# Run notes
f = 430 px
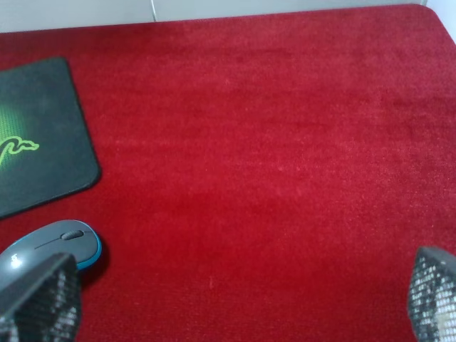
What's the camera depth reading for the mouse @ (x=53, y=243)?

The depth of the mouse @ (x=53, y=243) is 15.0 in.

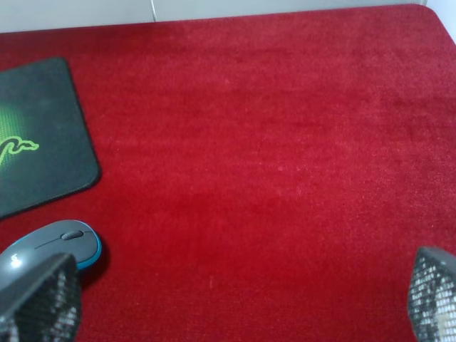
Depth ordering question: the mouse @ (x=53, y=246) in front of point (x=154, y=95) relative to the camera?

yes

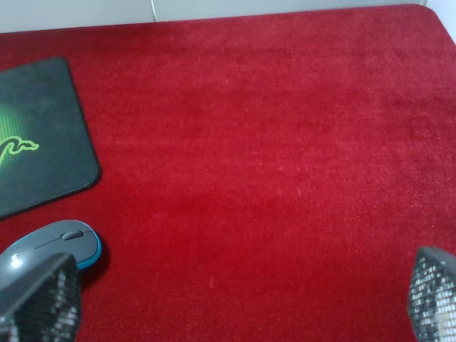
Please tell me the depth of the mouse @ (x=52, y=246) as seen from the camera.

From where the picture was taken, the mouse @ (x=52, y=246) is about 15.0 in away.

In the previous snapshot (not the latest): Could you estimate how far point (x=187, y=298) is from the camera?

Along the camera's viewing axis, point (x=187, y=298) is 15.0 in out.

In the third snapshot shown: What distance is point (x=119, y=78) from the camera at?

The image puts point (x=119, y=78) at a depth of 22.8 in.

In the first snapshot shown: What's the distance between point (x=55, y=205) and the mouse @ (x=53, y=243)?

The distance from point (x=55, y=205) to the mouse @ (x=53, y=243) is 3.1 in.

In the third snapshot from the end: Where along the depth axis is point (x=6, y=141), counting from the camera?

From the lens, point (x=6, y=141) is about 19.9 in away.

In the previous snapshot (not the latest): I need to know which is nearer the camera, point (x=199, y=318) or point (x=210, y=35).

Between point (x=199, y=318) and point (x=210, y=35), the one more in the foreground is point (x=199, y=318).

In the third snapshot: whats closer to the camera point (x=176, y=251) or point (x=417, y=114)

Weighing point (x=176, y=251) against point (x=417, y=114) for camera distance, the nearer is point (x=176, y=251).

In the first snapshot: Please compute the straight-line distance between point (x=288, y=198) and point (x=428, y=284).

From point (x=288, y=198) to point (x=428, y=284) it is 12.7 in.

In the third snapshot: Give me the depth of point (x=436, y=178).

Relative to the camera, point (x=436, y=178) sits at a depth of 17.8 in.

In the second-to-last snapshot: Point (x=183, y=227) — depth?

The camera's distance to point (x=183, y=227) comes out to 16.8 in.

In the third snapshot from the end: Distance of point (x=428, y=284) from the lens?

Point (x=428, y=284) is at a depth of 4.7 in.

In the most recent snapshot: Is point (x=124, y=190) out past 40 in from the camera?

no

